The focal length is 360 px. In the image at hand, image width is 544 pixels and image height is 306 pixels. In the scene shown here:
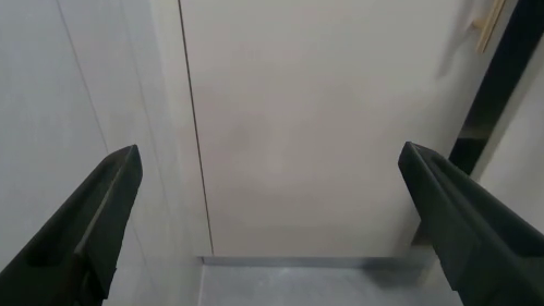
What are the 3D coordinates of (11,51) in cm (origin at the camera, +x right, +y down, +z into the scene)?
(-12.4, -4.9, 16.3)

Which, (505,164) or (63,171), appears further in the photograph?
(505,164)

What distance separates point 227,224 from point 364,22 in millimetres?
414

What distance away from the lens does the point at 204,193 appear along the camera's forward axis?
60.7 cm

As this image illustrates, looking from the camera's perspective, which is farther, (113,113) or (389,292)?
(389,292)

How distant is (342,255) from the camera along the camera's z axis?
2.399 ft

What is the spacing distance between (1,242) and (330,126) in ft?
1.44

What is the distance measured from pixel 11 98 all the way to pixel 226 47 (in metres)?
0.31

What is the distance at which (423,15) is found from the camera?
43.4cm

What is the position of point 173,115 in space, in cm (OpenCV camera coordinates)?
(-14.2, -5.3, 50.8)

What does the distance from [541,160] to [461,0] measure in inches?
12.26

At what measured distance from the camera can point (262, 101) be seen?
0.50m

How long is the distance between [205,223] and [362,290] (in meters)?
0.38

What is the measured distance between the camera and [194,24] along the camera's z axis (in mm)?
427

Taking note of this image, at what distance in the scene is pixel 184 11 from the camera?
41.6 cm

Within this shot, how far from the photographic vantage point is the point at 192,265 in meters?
0.66

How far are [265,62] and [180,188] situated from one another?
0.24m

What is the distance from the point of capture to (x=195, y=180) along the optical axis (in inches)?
23.08

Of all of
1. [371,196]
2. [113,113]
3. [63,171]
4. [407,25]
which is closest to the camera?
[63,171]

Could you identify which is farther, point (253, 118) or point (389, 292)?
point (389, 292)

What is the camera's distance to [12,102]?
16.3 cm

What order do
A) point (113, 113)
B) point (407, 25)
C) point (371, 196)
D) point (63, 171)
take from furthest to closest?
point (371, 196) → point (407, 25) → point (113, 113) → point (63, 171)

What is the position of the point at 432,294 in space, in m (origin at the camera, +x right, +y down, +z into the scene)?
(0.345, 0.307, 0.777)
